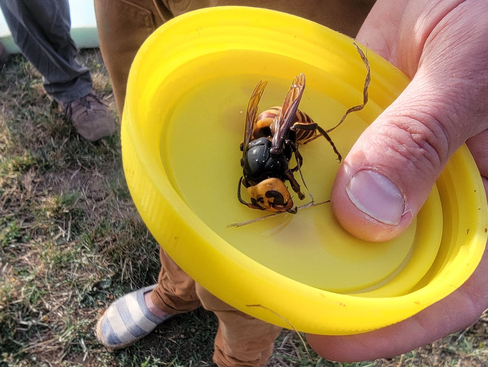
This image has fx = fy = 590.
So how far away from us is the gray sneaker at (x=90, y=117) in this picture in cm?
137.1 centimetres

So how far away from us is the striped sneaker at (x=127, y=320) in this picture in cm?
110.2 centimetres

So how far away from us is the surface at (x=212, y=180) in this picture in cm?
75.2 centimetres

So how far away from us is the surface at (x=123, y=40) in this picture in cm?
105.1 centimetres

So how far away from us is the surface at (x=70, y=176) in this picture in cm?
131.8 centimetres

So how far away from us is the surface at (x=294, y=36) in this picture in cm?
83.1 centimetres

